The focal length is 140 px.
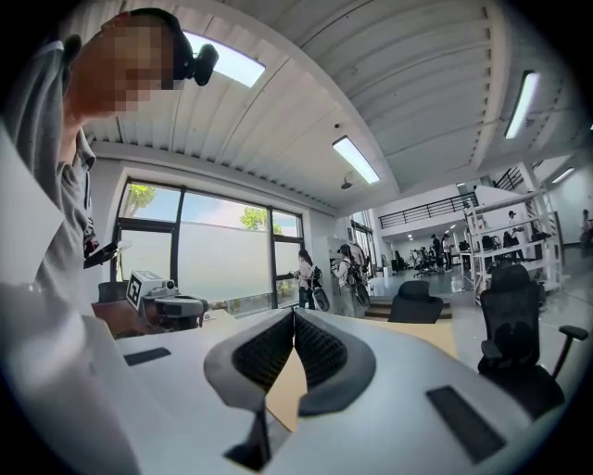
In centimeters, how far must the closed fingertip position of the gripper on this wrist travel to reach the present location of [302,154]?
227.7

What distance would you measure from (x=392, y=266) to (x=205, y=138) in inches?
276.82

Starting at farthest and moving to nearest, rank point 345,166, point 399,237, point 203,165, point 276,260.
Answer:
point 399,237
point 276,260
point 345,166
point 203,165

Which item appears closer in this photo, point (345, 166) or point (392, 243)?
point (345, 166)

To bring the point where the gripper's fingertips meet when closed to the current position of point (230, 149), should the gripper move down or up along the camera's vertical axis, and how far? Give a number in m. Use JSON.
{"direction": "up", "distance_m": 1.328}

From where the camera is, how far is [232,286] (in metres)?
2.21

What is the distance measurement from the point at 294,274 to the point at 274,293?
554 millimetres

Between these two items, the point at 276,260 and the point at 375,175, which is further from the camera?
the point at 276,260

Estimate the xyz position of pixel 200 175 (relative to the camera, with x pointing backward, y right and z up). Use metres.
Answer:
(-1.762, -1.422, 0.973)

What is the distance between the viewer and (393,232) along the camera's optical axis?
504.9 centimetres

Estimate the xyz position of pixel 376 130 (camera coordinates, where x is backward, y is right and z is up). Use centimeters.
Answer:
(-143.9, 108.7, 147.8)

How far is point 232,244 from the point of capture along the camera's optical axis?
2330 millimetres

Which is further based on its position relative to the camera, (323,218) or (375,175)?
(323,218)

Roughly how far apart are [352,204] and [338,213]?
521 mm

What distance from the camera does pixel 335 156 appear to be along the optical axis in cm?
197.6

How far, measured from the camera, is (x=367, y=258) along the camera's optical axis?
4284 millimetres

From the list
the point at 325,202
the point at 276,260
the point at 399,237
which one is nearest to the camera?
the point at 276,260

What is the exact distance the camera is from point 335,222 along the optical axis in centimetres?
419.3

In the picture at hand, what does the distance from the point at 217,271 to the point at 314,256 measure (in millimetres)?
2032

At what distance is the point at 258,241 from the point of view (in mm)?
2694

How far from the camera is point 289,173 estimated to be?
2.38 m

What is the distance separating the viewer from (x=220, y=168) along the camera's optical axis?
1.92 metres

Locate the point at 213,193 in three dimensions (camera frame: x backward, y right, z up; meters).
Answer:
(-2.157, -1.413, 0.815)

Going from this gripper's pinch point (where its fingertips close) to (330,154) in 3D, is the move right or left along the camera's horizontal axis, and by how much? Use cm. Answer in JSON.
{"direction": "right", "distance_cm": 54.5}

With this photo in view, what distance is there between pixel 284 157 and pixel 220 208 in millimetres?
1384

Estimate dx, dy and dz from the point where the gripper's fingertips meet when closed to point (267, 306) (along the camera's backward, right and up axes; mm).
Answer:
(-2476, -546, -1243)

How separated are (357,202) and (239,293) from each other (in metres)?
3.57
